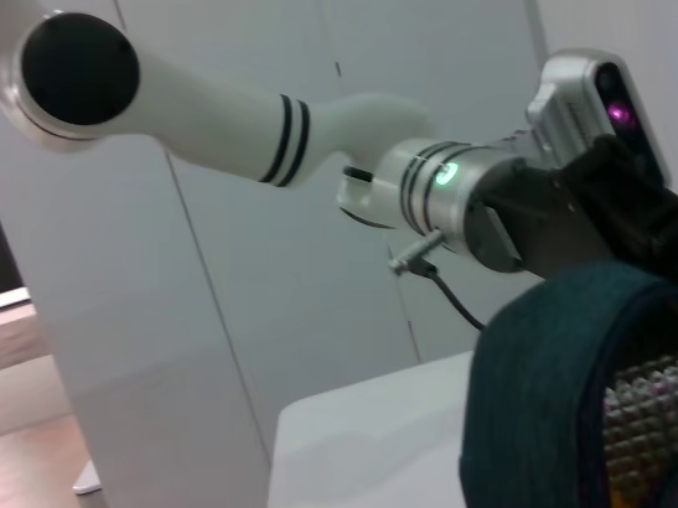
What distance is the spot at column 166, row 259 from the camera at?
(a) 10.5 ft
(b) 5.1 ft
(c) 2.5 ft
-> (b) 5.1 ft
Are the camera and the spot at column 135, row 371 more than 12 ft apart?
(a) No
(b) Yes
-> (a) No
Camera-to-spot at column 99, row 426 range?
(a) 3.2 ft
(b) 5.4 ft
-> (b) 5.4 ft
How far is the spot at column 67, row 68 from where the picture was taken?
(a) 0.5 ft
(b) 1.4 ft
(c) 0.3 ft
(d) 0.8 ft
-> (b) 1.4 ft
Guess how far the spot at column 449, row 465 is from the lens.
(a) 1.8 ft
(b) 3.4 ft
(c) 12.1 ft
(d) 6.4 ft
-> (a) 1.8 ft
